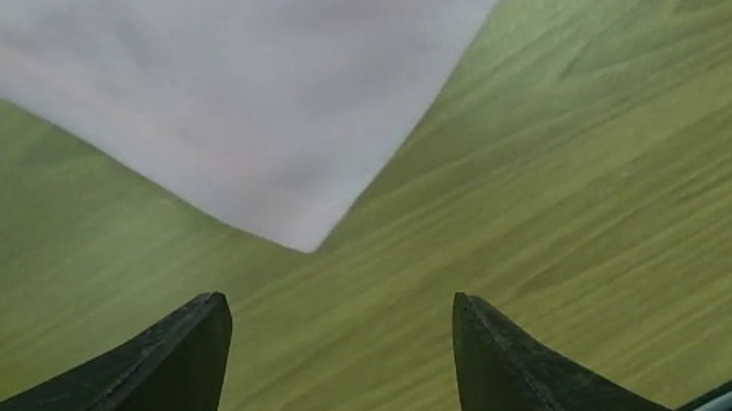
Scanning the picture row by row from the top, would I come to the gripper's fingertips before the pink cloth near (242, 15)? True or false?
False.
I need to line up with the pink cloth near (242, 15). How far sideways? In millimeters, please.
31 mm left, roughly.
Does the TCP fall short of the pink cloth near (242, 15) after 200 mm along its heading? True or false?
false
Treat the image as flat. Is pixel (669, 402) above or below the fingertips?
In the image, pixel (669, 402) is below the fingertips.
